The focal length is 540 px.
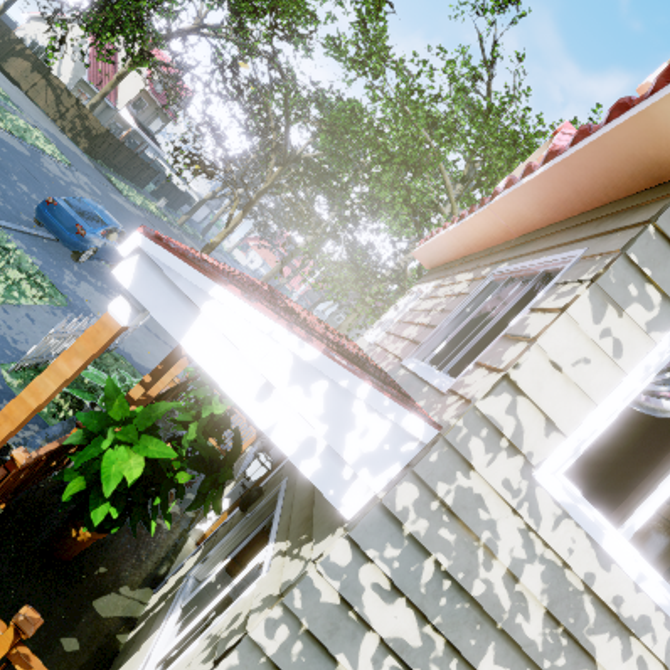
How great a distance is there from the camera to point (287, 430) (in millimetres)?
3132

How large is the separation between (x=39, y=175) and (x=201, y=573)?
19098 mm

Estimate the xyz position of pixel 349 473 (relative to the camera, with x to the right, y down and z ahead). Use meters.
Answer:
(0.08, 0.76, 3.15)

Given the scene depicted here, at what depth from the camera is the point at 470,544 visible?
10.4 ft

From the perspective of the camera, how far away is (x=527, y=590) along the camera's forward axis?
10.5 feet

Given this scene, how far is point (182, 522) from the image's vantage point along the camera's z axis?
803 cm

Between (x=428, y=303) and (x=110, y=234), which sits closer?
(x=428, y=303)

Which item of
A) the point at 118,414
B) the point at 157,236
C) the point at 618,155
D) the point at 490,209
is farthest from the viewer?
the point at 490,209

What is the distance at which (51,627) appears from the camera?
4.91 meters

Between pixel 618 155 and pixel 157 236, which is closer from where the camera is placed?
pixel 157 236

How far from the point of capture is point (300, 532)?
379 cm

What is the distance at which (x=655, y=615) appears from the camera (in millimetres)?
3205

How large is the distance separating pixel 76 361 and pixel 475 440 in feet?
7.67

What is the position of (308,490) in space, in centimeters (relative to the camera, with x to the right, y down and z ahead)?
(-21, 122, 452)

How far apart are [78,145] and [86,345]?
37312 millimetres

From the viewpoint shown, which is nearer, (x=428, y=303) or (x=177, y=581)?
(x=177, y=581)

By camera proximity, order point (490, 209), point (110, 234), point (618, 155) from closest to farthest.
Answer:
point (618, 155)
point (490, 209)
point (110, 234)

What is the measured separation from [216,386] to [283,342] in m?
5.21

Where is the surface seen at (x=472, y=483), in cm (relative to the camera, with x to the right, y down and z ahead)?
(77, 82, 314)

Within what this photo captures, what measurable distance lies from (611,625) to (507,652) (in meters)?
0.60

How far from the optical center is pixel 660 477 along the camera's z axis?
6286 millimetres

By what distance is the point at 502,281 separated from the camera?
5.29 meters

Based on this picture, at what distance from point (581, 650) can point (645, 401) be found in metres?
1.43
